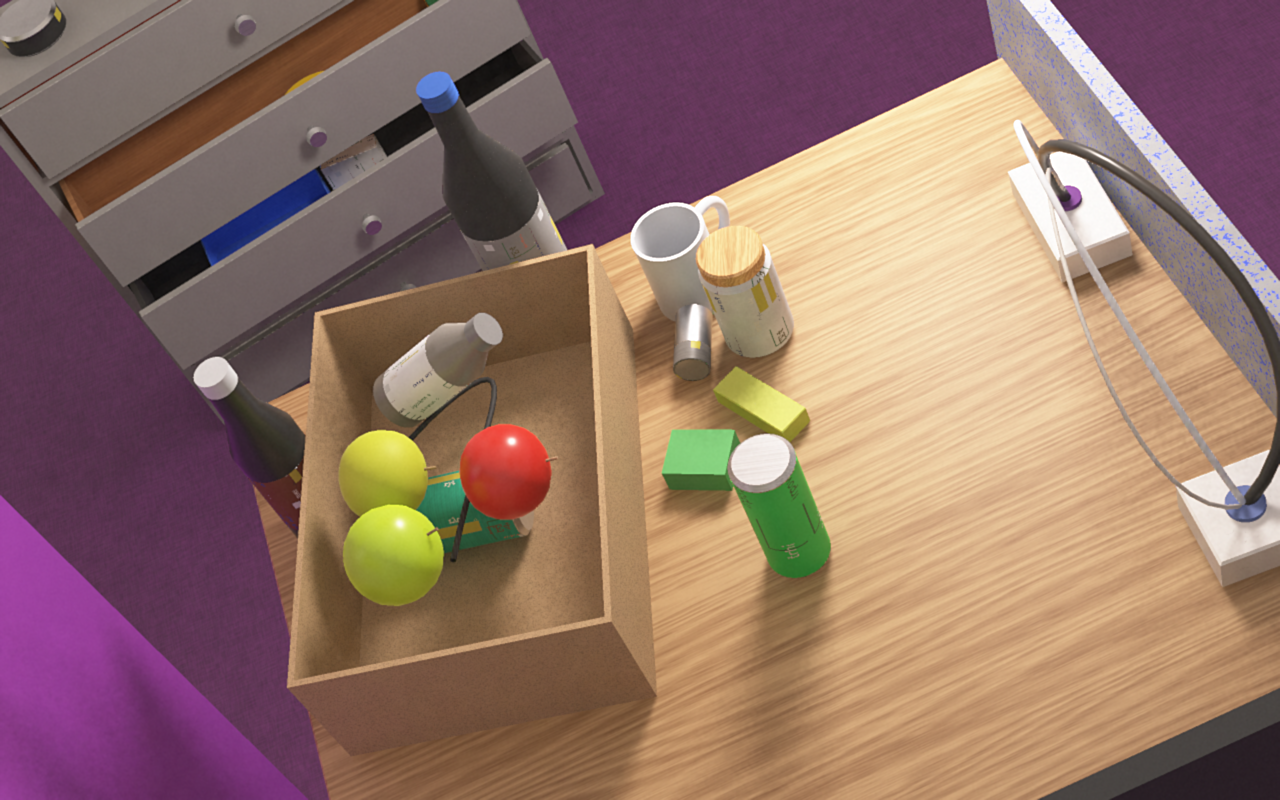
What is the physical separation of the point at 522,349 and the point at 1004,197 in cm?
45.5

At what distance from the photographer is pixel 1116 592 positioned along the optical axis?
1.397 m

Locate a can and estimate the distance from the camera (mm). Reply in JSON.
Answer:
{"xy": [779, 505], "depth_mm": 1401}

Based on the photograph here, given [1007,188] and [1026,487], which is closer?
[1026,487]

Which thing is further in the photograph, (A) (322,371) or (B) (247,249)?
(B) (247,249)

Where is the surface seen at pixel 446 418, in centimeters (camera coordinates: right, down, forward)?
(-17.6, 1.7, 169.3)

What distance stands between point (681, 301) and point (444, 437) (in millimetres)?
247

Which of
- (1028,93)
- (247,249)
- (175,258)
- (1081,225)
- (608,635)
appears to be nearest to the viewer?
(608,635)

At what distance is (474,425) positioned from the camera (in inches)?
66.08

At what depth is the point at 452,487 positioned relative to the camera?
155.6cm

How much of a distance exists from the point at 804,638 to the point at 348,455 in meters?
0.393

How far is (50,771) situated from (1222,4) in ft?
6.779

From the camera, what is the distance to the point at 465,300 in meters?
1.645

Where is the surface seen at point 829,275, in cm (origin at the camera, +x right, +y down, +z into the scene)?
(17.0, -11.2, 166.5)

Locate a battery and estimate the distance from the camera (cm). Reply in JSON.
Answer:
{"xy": [692, 342], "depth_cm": 162.2}

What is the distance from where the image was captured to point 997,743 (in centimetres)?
135.3

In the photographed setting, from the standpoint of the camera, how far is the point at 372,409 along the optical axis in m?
1.727

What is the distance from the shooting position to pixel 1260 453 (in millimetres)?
1394

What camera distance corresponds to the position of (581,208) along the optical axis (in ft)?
9.716
